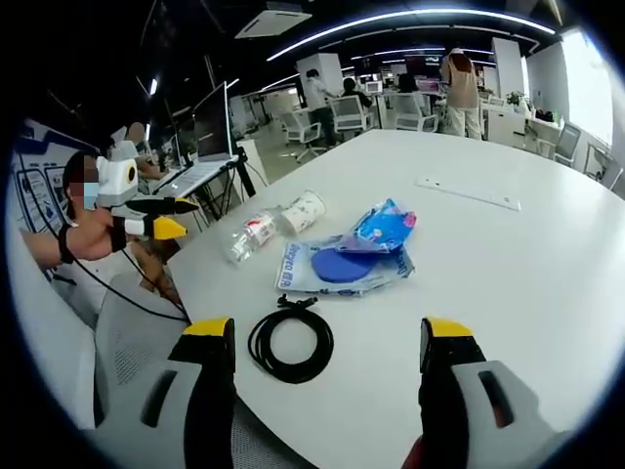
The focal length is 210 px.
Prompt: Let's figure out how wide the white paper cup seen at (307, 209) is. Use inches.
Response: 2.3 inches

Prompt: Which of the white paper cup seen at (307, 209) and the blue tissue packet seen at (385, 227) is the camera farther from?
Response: Looks like the white paper cup.

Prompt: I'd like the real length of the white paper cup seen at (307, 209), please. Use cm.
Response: It measures roughly 8.6 centimetres.

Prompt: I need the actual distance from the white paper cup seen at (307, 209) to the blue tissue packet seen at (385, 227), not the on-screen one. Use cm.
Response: ~15.6 centimetres

